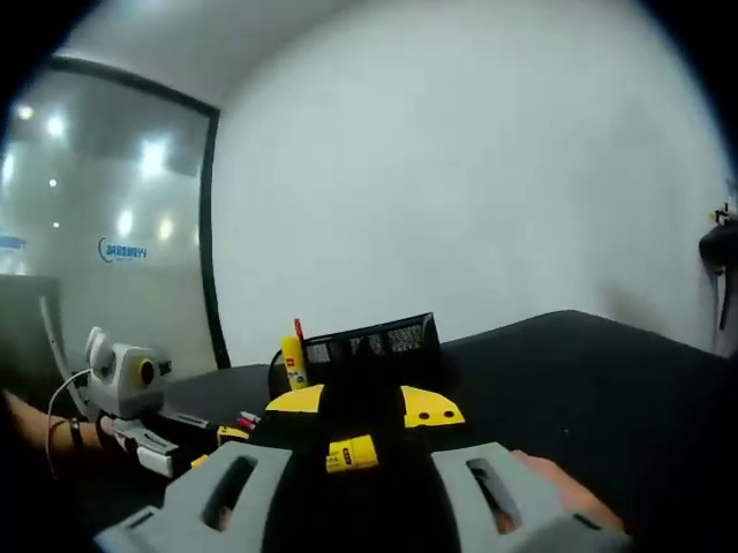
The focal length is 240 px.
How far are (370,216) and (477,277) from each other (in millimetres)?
321

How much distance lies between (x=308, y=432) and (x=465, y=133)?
0.697 meters

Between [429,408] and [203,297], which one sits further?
[203,297]

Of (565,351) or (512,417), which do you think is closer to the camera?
(512,417)

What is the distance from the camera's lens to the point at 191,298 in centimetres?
86.6

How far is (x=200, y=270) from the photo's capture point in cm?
93.7

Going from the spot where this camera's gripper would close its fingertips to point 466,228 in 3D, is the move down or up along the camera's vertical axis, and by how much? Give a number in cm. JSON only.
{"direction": "up", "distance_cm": 16.8}

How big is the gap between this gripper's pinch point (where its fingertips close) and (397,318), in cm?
49.2

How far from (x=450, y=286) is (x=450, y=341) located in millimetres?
134

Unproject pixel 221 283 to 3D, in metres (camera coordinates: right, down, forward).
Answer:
(-0.628, 0.036, 0.926)

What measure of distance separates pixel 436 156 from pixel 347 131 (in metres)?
0.308

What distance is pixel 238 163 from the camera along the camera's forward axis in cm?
92.2

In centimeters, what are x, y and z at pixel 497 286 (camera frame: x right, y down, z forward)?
(30.4, 2.5, 51.0)

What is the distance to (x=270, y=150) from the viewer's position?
831 millimetres

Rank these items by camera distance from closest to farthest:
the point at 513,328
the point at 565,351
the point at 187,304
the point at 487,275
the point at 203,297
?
the point at 565,351
the point at 513,328
the point at 487,275
the point at 187,304
the point at 203,297

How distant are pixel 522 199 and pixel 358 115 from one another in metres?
0.562

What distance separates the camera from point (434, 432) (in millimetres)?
68

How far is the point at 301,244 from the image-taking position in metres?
0.740

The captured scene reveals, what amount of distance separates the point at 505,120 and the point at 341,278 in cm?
64.5

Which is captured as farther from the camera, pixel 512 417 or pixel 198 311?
pixel 198 311

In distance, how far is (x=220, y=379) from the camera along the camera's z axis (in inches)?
24.10

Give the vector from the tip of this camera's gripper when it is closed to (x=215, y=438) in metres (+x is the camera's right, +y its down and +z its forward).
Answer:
(-0.156, 0.100, 0.032)

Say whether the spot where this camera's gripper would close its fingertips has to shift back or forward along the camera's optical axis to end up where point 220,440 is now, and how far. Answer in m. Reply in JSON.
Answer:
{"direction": "forward", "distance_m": 0.031}

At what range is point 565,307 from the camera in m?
0.432

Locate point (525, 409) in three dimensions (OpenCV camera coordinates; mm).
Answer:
(140, 118, 158)

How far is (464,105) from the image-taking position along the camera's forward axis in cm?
52.8

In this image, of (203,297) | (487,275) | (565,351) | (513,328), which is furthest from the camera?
(203,297)
